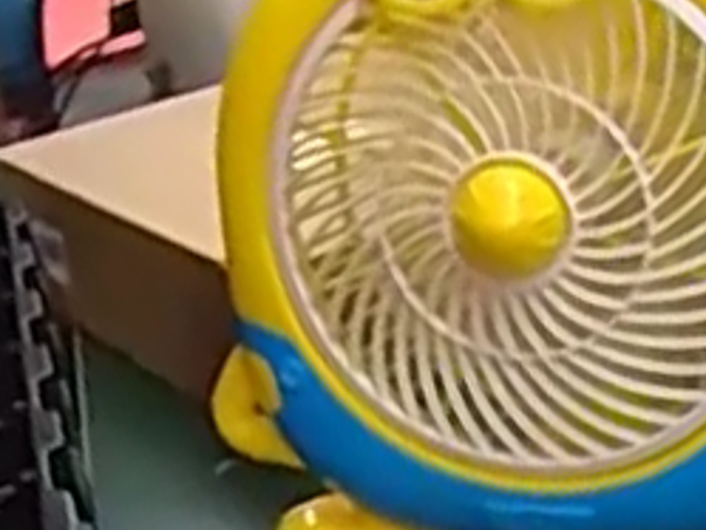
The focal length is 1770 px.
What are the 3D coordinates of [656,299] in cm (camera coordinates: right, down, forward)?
(10.0, 1.1, 58.3)

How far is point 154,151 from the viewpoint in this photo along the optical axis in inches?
42.49

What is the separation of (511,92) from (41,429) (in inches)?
8.56

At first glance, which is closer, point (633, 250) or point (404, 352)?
point (633, 250)

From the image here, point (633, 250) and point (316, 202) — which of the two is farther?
point (316, 202)

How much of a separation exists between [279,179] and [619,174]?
0.13 metres

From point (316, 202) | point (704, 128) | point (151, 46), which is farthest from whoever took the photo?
point (151, 46)

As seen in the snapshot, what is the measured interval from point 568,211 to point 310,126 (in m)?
0.10

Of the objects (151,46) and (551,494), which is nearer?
(551,494)

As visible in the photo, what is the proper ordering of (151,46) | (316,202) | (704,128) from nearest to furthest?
(704,128)
(316,202)
(151,46)

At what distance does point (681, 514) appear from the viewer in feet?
1.99

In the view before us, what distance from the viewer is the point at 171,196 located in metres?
1.11

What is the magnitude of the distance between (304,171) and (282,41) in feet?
0.16

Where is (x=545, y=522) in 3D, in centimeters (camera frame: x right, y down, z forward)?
(6.7, 9.0, 61.7)

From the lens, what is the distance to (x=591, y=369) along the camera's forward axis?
60.8 cm

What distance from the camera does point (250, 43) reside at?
0.62 meters

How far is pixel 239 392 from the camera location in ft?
2.22

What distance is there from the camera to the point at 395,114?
2.010ft

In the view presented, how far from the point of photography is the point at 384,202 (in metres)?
0.62

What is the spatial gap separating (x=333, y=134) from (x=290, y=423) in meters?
0.11

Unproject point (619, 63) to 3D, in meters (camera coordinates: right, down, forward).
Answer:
(0.087, -0.066, 0.577)

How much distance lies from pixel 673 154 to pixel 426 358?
124 millimetres

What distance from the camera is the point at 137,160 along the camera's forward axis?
3.538 ft
